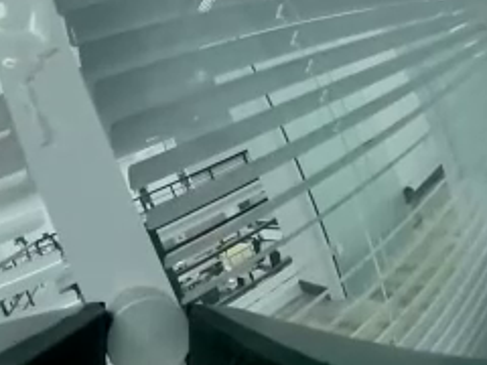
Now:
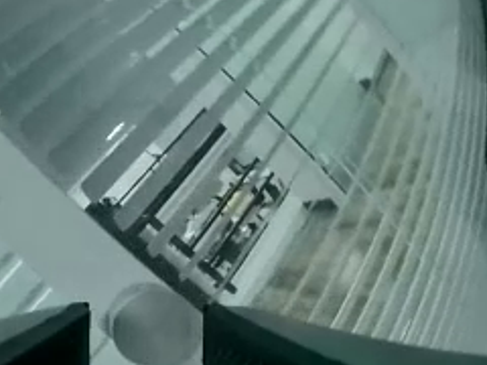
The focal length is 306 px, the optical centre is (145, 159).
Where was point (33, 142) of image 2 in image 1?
[100, 106]
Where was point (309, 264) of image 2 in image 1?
hidden
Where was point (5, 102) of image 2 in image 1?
[86, 57]
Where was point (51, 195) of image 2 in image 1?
[106, 158]
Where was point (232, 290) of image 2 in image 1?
hidden
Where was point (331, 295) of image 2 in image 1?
out of view
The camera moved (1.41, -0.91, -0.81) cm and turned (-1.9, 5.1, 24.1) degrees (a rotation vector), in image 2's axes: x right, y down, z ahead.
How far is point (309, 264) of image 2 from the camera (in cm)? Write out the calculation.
In image 1: hidden, so can't triangulate
Estimated depth ≈ 16.7 cm
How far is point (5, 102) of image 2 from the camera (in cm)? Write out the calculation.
In image 1: (86, 57)
Lens distortion: too large to triangulate
Estimated depth ≈ 15.4 cm
